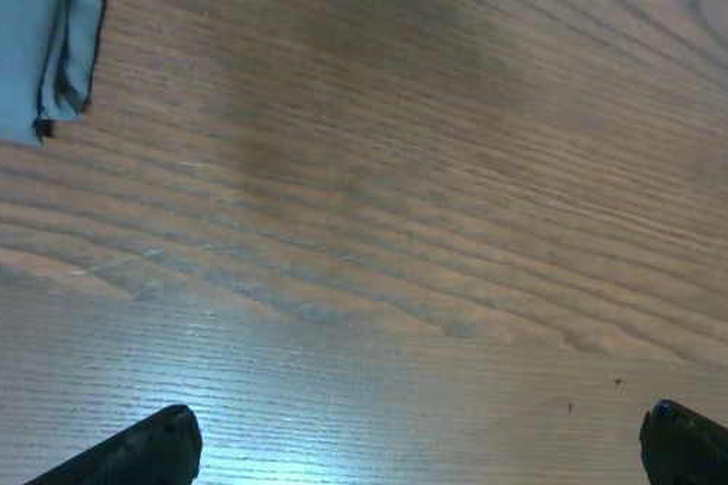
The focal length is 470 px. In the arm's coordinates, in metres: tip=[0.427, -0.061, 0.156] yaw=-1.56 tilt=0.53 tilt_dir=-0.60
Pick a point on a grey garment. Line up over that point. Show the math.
Grey garment: at (23, 38)
Where the gripper would land: (320, 314)
Gap right in the picture ≈ -0.125 m
Gap up in the picture ≈ 0.122 m
Picture right, in the arm's axes = (cos(yaw), sin(yaw)) = (cos(-1.56), sin(-1.56)) = (0.011, -1.000)
Picture up, in the arm's axes = (-sin(yaw), cos(yaw)) = (1.000, 0.011)
Move = gap right × picture right + gap up × picture up = -0.125 × (0.011, -1.000) + 0.122 × (1.000, 0.011) = (0.121, 0.126) m
New position = tip + move = (0.427, -0.061) + (0.121, 0.126) = (0.548, 0.065) m
Distance to move = √(0.121² + 0.126²) = 0.175 m
Lined up before the move (within 0.02 m)? 0.175 ≥ 0.02, so no
